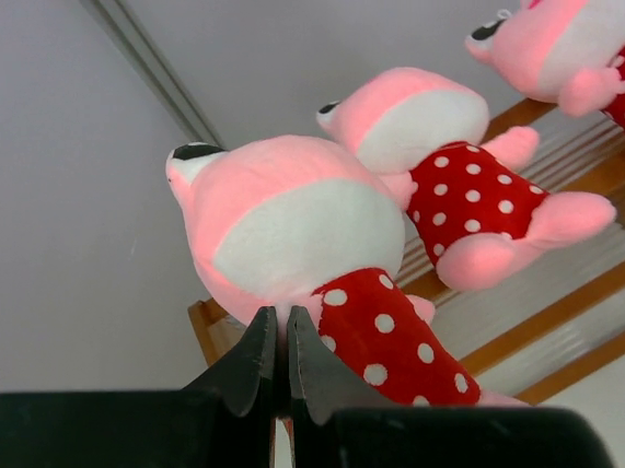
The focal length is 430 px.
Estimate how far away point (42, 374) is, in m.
0.365
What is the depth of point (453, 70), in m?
0.553
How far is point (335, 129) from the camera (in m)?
0.328
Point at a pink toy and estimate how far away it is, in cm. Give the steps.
Location: (412, 125)
Opposite edges: (391, 69), (537, 256)
Size in pixels = sqrt((537 - 391)^2 + (256 - 69)^2) = 237 px
Real size: about 15.8 cm
Distance = focal length * real size / size in pixels = 430 * 15.8 / 237 = 28.7 cm
